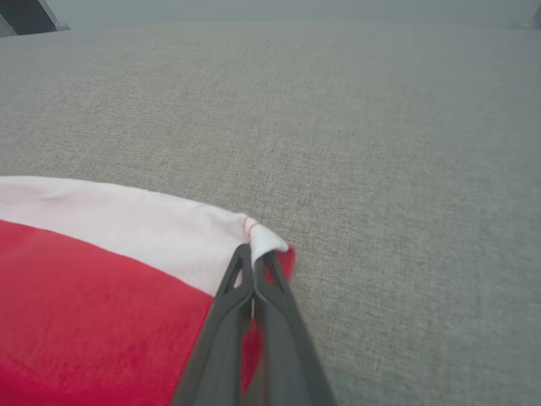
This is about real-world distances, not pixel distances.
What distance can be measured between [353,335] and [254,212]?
2.57 inches

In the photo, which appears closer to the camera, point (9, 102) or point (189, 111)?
point (189, 111)

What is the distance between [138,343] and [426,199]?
0.431 ft

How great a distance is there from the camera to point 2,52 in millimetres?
298

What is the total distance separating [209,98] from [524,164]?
0.565 ft

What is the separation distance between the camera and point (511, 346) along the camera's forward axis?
9.2 centimetres

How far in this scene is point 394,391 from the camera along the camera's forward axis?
8.8 centimetres

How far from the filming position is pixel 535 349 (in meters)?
0.091

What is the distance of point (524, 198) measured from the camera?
0.123m

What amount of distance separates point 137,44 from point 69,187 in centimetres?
17.8

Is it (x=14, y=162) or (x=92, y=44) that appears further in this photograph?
(x=92, y=44)

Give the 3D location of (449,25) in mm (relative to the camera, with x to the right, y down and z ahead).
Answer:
(131, -130, 218)

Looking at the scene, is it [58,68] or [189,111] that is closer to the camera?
[189,111]

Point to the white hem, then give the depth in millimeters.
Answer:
(126, 220), 128 millimeters

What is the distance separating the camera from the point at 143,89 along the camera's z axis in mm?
201

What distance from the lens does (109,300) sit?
0.105 m

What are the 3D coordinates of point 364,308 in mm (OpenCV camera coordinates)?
(35, 39, 103)

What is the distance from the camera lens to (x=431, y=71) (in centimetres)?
18.0
